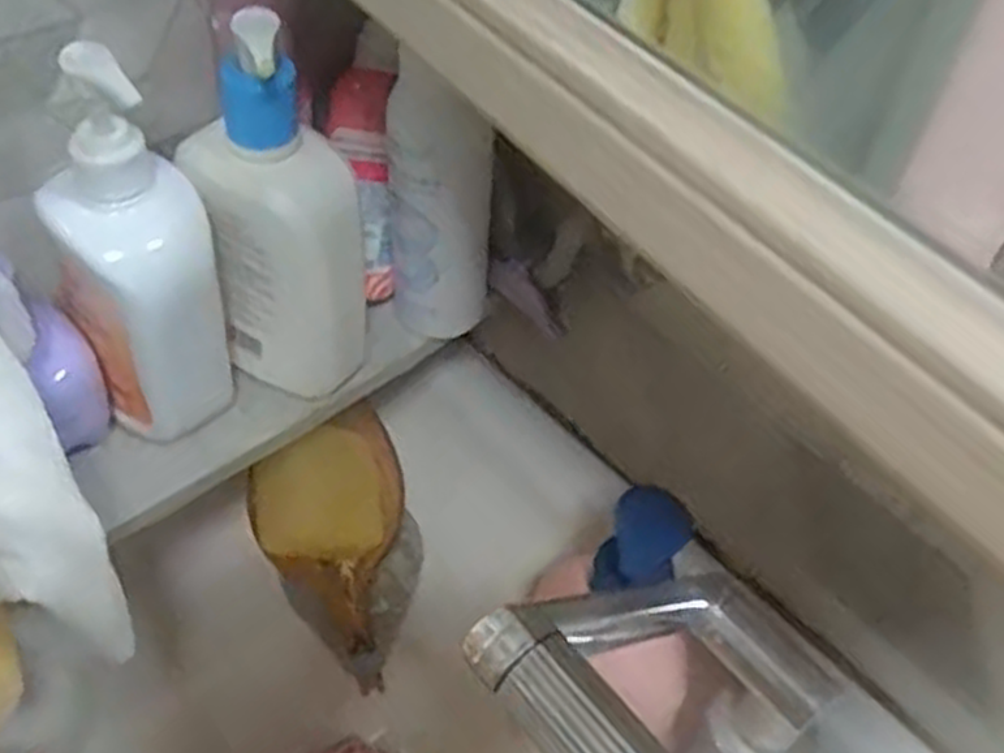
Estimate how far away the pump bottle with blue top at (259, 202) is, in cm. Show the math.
Endpoints: (232, 19), (338, 388)
Physical span ≈ 16.8 cm
Apparent span = √((338 - 232)² + (388 - 19)²) = 384 px
Focal length ≈ 990 px
Distance = focal length · physical span / apparent span = 990 · 16.8 / 384 = 43.3 cm
